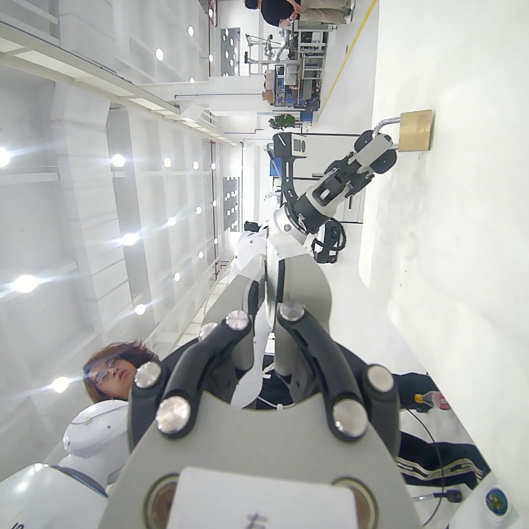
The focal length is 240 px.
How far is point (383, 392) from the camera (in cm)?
6.6
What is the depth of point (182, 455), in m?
0.05
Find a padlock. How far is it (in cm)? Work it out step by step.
Pixel: (416, 131)
Opposite edges: (402, 113), (405, 151)
Span in the image = sqrt((405 - 402)^2 + (151 - 113)^2) = 38 px
Actual span: about 4.3 cm
Distance from the camera = focal length * actual span / span in the image = 240 * 4.3 / 38 = 27.2 cm
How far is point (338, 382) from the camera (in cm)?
6.5
